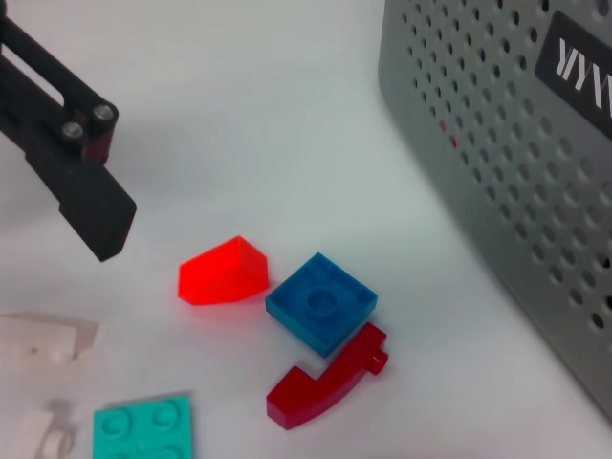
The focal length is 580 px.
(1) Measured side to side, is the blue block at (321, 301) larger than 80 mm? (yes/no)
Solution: no
